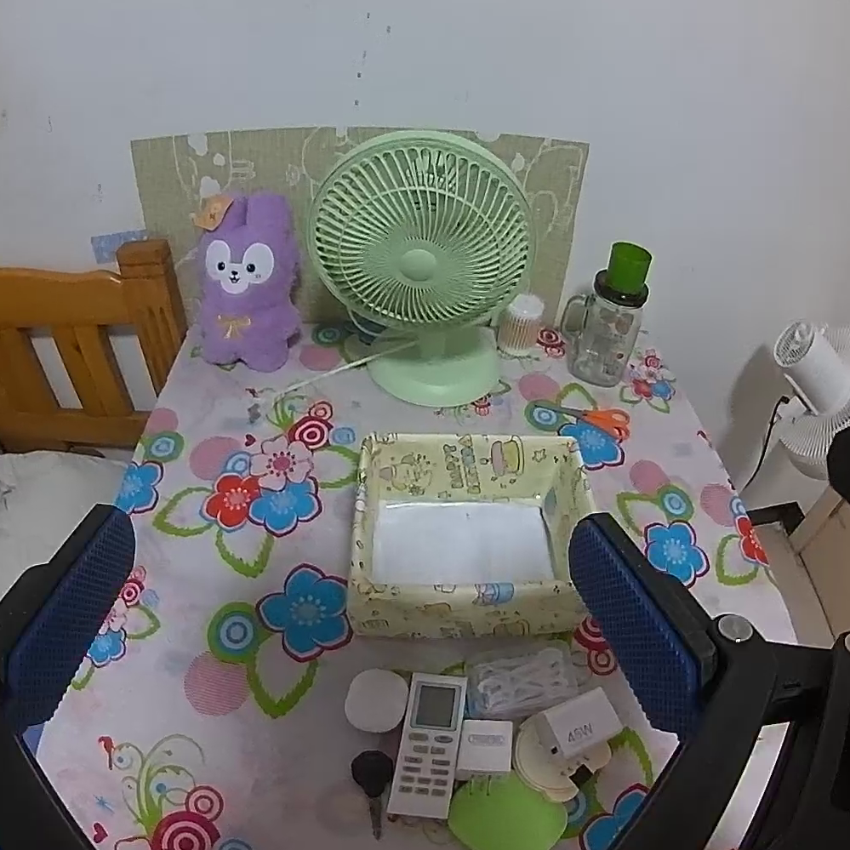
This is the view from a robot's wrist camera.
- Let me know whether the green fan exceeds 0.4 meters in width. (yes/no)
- no
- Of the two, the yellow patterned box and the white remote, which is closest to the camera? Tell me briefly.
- The white remote is nearer.
